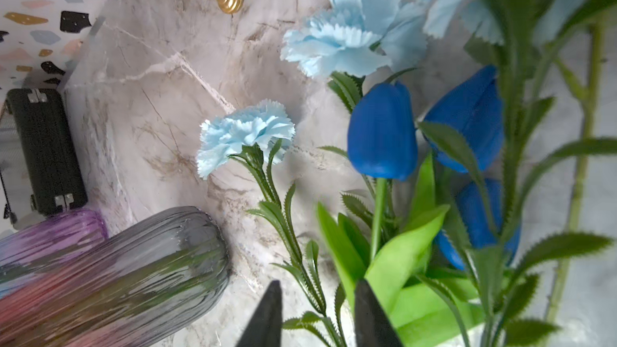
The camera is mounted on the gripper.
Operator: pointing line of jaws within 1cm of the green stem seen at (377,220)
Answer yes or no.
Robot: no
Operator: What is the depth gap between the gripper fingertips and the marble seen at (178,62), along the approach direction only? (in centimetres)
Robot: 21cm in the pointing direction.
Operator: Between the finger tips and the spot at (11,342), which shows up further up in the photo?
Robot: The finger tips are further up in the photo.
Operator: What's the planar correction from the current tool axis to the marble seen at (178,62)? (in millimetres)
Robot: The gripper should go 146mm to the left and 35mm up.
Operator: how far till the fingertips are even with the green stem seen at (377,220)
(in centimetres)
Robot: 4cm.
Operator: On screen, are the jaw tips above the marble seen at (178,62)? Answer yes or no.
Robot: No.
